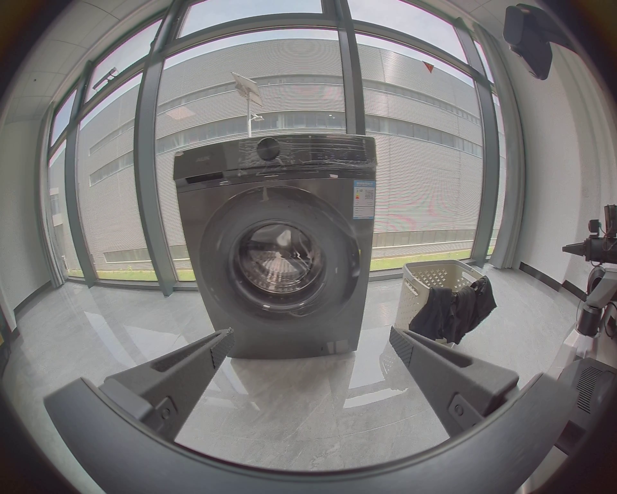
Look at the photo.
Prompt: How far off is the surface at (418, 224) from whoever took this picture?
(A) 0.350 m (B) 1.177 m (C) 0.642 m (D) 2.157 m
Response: B

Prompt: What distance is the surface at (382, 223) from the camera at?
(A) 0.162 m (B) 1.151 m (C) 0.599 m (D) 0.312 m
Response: B

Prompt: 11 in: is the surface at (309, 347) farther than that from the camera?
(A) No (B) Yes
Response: B

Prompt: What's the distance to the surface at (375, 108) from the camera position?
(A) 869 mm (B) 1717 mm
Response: A

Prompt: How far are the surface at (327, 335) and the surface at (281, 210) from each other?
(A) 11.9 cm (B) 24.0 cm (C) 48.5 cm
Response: C

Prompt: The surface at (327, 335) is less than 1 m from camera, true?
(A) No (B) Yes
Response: B

